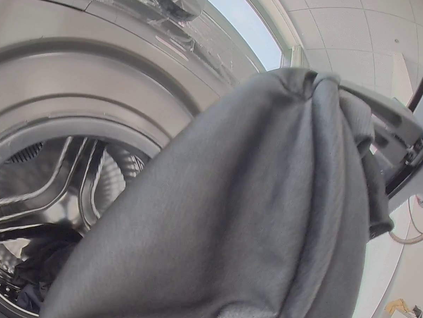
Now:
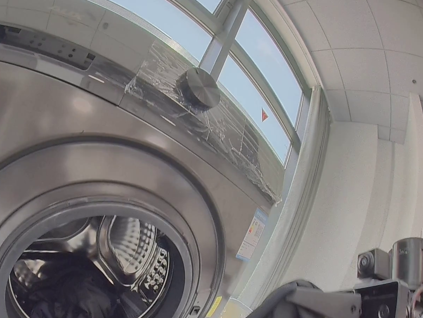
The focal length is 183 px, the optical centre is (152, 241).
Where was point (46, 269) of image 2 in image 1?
[28, 249]
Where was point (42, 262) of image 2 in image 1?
[24, 242]
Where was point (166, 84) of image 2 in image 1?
out of view
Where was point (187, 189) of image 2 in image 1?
[177, 106]
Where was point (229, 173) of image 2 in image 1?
[223, 91]
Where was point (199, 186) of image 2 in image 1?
[191, 103]
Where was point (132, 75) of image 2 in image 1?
out of view
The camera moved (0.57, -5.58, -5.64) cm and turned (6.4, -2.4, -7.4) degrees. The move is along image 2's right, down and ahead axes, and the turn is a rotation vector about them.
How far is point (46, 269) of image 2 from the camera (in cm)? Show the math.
Same point in image 1: (28, 249)
Lens distortion: too large to triangulate
Estimated depth ≈ 47.2 cm
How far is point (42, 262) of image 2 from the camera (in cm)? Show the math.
Same point in image 1: (24, 242)
Lens distortion: too large to triangulate
Estimated depth ≈ 46.6 cm
